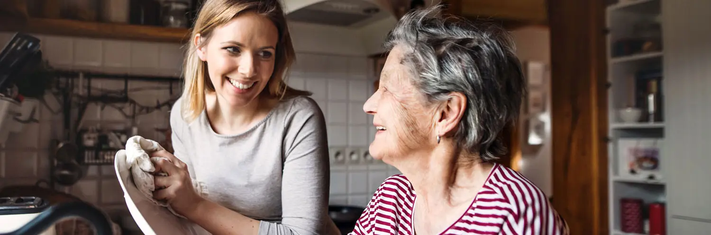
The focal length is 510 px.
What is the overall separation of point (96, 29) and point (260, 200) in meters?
0.82

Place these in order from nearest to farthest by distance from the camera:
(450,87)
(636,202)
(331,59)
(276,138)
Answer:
(450,87) < (276,138) < (331,59) < (636,202)

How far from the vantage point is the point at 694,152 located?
1745 millimetres

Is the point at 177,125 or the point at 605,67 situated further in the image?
the point at 605,67

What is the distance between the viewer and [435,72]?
71 centimetres

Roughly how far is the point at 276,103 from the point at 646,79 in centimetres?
162

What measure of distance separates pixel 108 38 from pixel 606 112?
1795 millimetres

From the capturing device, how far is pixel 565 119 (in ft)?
6.79

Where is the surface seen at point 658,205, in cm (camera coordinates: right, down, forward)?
(111, 32, 187)

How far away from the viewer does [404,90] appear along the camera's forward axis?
75 cm

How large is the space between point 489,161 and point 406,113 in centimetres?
14

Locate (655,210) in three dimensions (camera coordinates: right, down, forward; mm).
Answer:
(1103, 343, 1873)

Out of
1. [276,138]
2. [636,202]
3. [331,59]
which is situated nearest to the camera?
[276,138]

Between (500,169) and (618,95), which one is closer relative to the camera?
(500,169)

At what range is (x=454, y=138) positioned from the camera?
0.75 m

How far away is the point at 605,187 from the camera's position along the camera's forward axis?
202cm

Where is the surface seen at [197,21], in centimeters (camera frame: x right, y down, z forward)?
(-31, -19, 99)

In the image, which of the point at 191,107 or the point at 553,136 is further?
the point at 553,136

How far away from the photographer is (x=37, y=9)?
1386mm

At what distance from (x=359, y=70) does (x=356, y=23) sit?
126 millimetres

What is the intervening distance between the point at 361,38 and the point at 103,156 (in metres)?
0.78

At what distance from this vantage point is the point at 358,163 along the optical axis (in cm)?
144

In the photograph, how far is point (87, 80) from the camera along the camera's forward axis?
4.57ft
